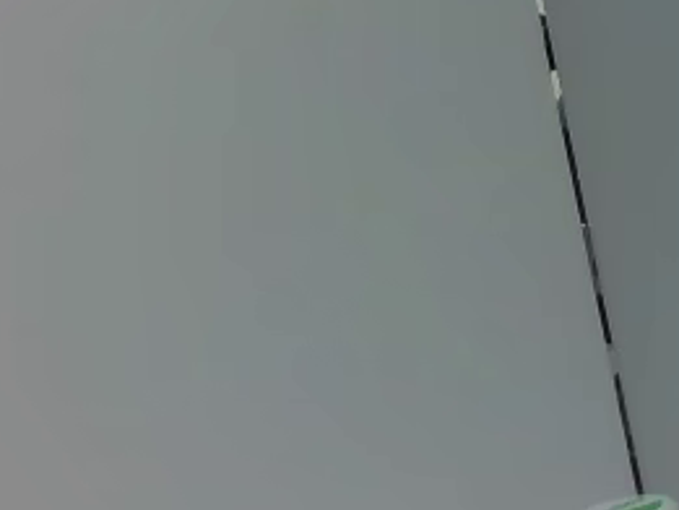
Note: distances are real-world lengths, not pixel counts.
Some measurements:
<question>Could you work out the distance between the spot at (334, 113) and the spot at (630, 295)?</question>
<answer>20.6 cm</answer>
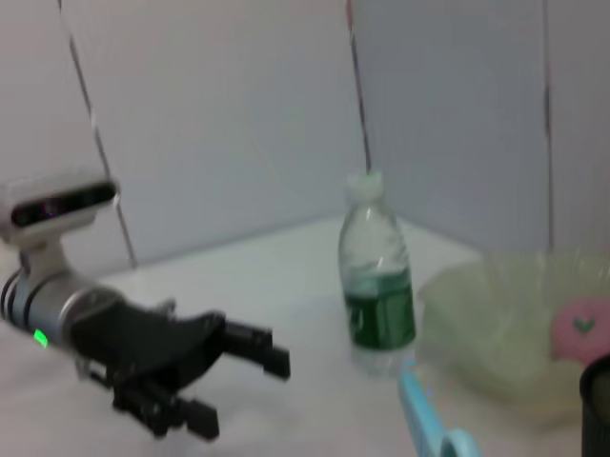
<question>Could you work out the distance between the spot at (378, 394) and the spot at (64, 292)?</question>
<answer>25.6 cm</answer>
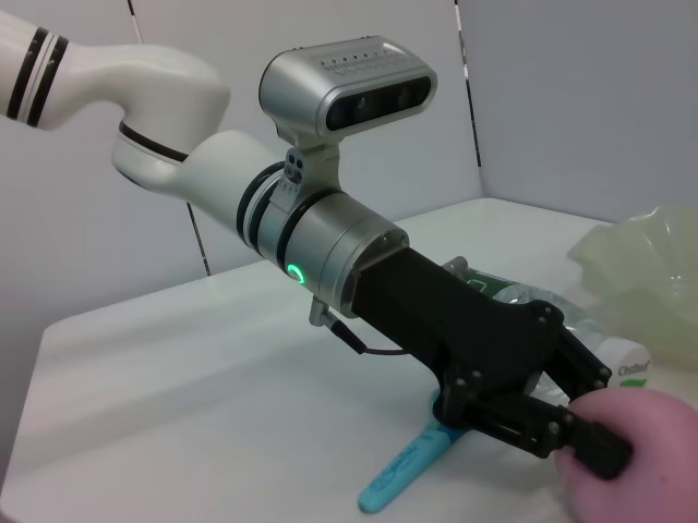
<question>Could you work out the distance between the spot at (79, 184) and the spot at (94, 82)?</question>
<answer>42.8 cm</answer>
